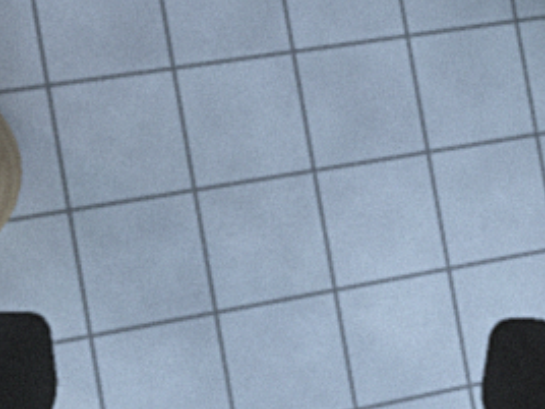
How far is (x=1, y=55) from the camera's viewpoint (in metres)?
0.223

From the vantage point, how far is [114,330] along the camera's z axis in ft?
0.733

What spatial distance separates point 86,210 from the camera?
22.4 cm

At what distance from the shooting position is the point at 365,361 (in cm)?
23.4

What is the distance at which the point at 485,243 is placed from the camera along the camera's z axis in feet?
0.795

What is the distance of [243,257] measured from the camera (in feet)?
0.756

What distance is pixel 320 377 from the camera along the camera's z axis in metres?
0.232

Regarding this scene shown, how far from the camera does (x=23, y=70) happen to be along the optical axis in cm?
22.4
